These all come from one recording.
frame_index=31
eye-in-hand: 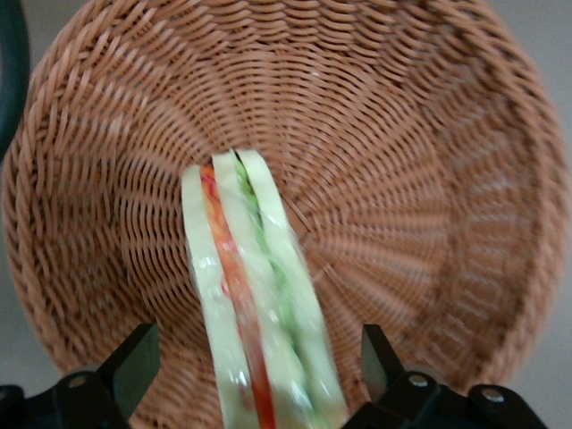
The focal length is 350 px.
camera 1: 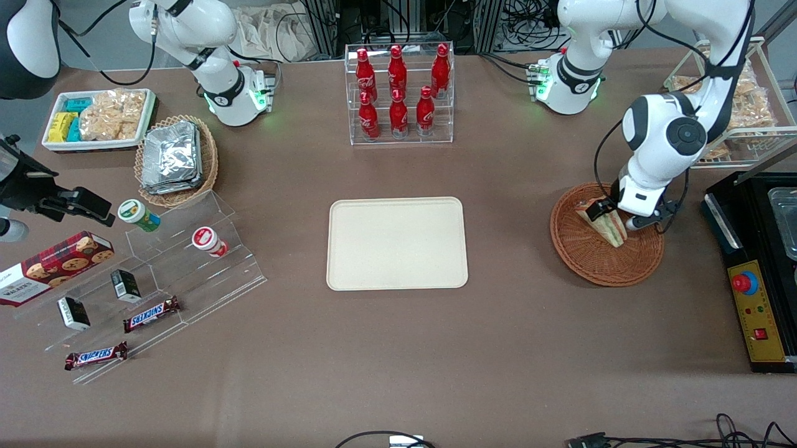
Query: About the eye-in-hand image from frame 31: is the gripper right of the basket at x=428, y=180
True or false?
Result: false
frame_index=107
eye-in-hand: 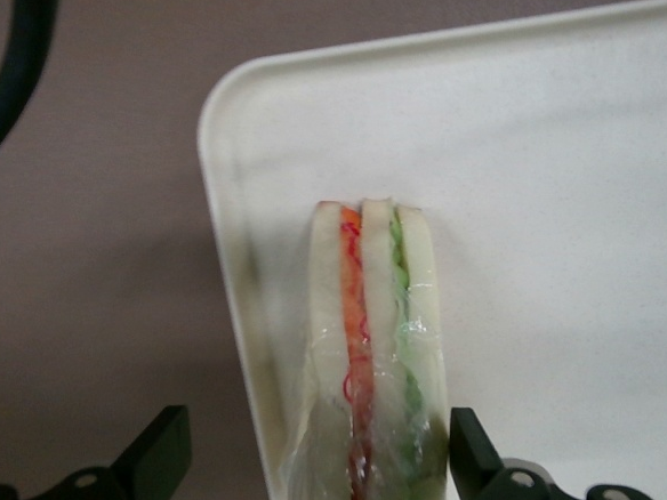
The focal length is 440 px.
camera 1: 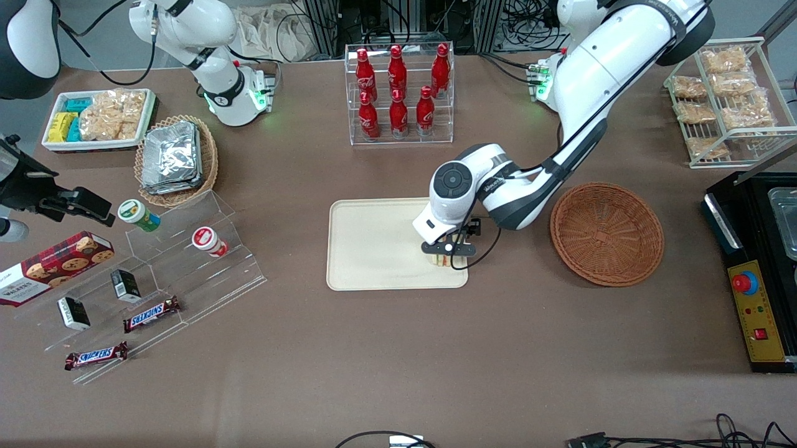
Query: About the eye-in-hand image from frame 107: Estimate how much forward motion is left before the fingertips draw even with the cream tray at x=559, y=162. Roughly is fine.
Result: About 4 centimetres, forward only.
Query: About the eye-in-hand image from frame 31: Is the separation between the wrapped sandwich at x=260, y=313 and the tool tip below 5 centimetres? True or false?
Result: true
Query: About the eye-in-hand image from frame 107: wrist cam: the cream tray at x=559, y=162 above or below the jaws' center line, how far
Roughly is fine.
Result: Jog 9 centimetres up.
